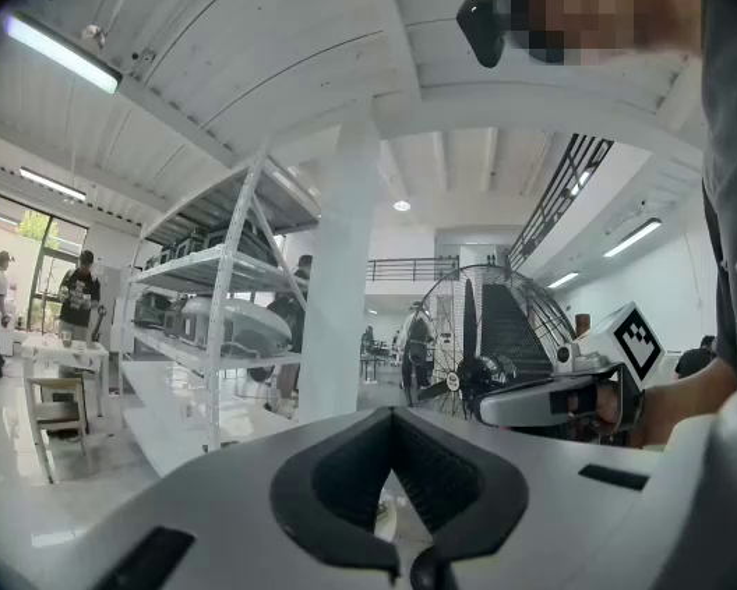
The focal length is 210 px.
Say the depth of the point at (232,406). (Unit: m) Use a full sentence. The photo places the point at (232,406) at a depth of 1.19 m.
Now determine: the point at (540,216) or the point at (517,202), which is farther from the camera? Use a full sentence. Between the point at (540,216) and the point at (517,202), the greater distance from the camera belongs to the point at (517,202).
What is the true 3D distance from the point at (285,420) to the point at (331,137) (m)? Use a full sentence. A string stretched from the point at (285,420) to the point at (331,137) would measure 2.04 m.
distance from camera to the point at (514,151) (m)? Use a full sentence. The range from the camera to the point at (514,151) is 3.97 m.
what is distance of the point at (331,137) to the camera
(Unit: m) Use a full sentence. The estimated depth of the point at (331,137) from the camera is 1.45 m.
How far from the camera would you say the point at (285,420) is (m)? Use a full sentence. The estimated depth of the point at (285,420) from the camera is 1.14 m.
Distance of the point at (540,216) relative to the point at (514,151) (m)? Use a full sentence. The real-world distance between the point at (514,151) and the point at (540,216) is approximately 2.18 m.
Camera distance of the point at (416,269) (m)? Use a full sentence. The point at (416,269) appears at a camera distance of 6.05 m.
